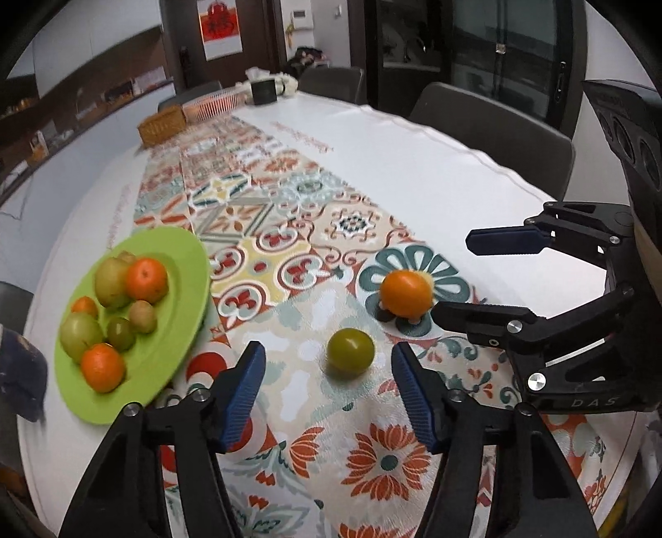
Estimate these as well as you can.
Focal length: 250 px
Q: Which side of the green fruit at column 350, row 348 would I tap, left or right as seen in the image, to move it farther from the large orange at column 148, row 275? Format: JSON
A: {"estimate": "left"}
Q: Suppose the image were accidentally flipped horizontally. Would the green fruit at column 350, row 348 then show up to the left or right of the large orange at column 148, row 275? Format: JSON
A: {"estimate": "left"}
